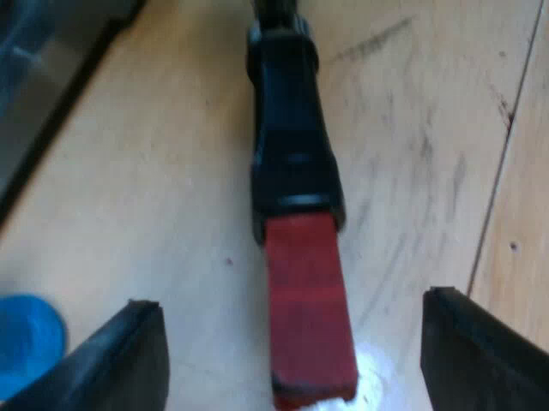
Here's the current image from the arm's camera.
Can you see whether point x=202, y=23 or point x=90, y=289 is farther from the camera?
point x=202, y=23
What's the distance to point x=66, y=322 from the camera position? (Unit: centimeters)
26.6cm
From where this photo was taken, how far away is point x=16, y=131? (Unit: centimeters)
26.9cm
